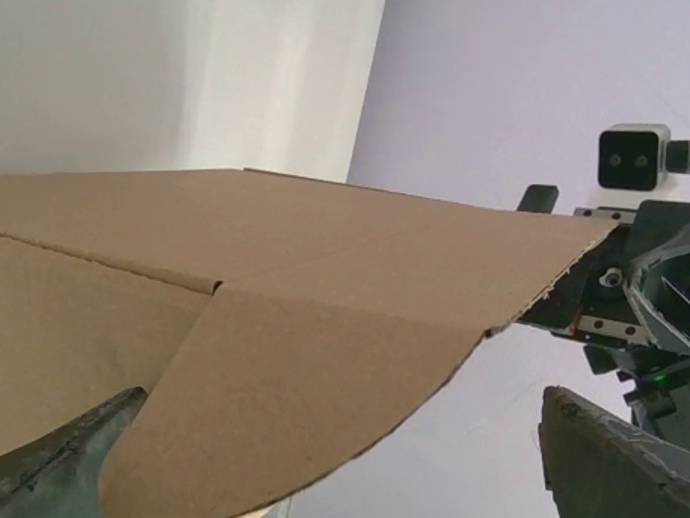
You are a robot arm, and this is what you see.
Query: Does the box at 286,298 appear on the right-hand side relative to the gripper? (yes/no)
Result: no
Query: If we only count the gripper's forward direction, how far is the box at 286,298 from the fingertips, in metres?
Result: 0.012 m
